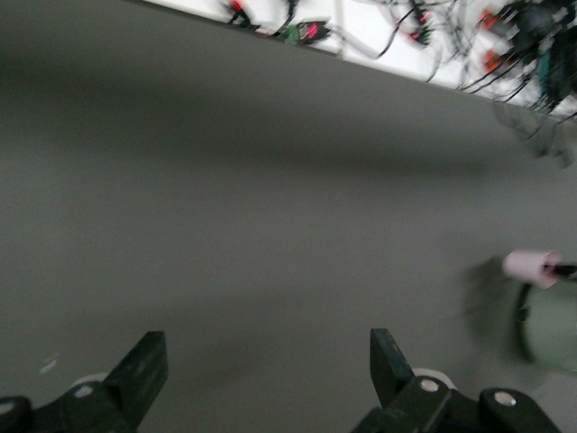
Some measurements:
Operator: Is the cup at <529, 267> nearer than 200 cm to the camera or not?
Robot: yes
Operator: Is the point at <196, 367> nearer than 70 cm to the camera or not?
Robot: yes
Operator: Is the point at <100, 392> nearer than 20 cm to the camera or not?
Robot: yes
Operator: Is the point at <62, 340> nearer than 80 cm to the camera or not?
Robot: yes
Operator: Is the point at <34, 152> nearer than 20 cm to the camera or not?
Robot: no
